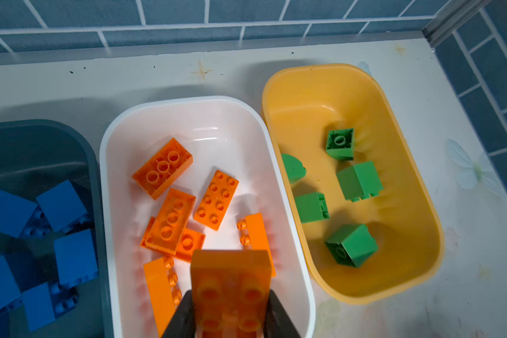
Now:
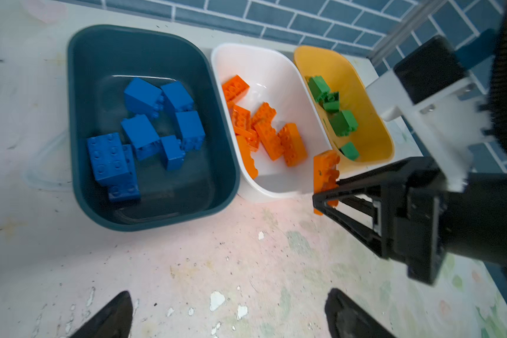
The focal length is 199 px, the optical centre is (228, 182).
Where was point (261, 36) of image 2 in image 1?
[241, 39]
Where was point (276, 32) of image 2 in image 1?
[263, 29]
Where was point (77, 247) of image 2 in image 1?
out of view
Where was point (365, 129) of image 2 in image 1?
[395, 199]
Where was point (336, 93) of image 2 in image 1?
[348, 131]
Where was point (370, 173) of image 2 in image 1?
moved
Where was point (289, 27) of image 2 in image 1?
[282, 18]
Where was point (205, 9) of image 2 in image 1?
[144, 25]
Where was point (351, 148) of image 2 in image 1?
[362, 237]
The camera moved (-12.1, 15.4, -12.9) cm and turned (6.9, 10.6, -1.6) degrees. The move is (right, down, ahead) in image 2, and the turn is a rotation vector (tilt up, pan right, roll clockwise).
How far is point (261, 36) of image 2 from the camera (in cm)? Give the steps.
Match in image 1: (241, 39)
Lens distortion: small, but non-square pixels can throw off triangulation
Depth ≈ 49.7 cm
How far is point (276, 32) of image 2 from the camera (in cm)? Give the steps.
Match in image 1: (263, 29)
Lens distortion: small, but non-square pixels can throw off triangulation
Depth ≈ 49.8 cm
